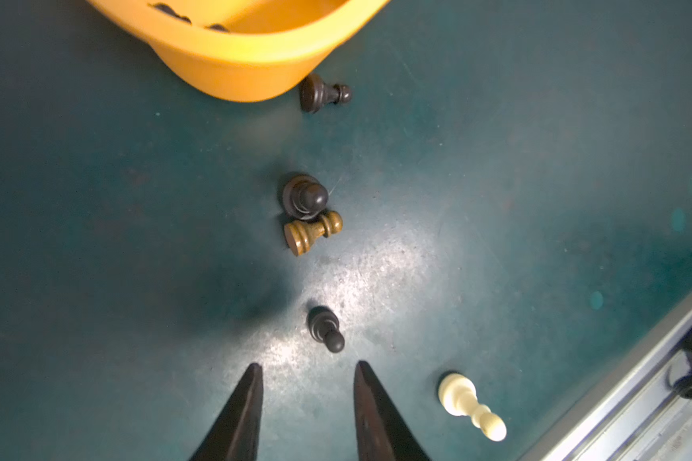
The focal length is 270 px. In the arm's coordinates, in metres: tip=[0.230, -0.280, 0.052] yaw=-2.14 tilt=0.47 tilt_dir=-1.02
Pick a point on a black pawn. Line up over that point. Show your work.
Black pawn: pixel (320, 93)
Spot straight below the gripper: (290, 334)
Error right in the picture ≈ 0.011 m
Error up in the picture ≈ 0.105 m
Picture right, in the arm's axes = (cos(yaw), sin(yaw)) = (cos(-2.14), sin(-2.14)) = (-0.539, -0.842)
Picture up, in the arm's axes = (-sin(yaw), cos(yaw)) = (0.842, -0.539)
Move = error right × picture right + error up × picture up = 0.011 × (-0.539, -0.842) + 0.105 × (0.842, -0.539) = (0.082, -0.066) m
Goal = tip + move = (0.230, -0.280) + (0.082, -0.066) = (0.312, -0.346) m
Distance to move = √(0.082² + (-0.066)²) = 0.105 m
Already lined up (within 0.02 m)? 0.105 ≥ 0.02, so no
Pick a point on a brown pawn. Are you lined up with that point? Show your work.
Brown pawn: pixel (301, 234)
Spot straight below the gripper: (290, 334)
Error right in the picture ≈ 0.003 m
Error up in the picture ≈ 0.048 m
Picture right, in the arm's axes = (cos(yaw), sin(yaw)) = (cos(-2.14), sin(-2.14)) = (-0.539, -0.842)
Picture up, in the arm's axes = (-sin(yaw), cos(yaw)) = (0.842, -0.539)
Move = error right × picture right + error up × picture up = 0.003 × (-0.539, -0.842) + 0.048 × (0.842, -0.539) = (0.039, -0.028) m
Goal = tip + move = (0.230, -0.280) + (0.039, -0.028) = (0.269, -0.308) m
Distance to move = √(0.039² + (-0.028)²) = 0.048 m
Lined up (within 0.02 m)? 0.048 ≥ 0.02, so no
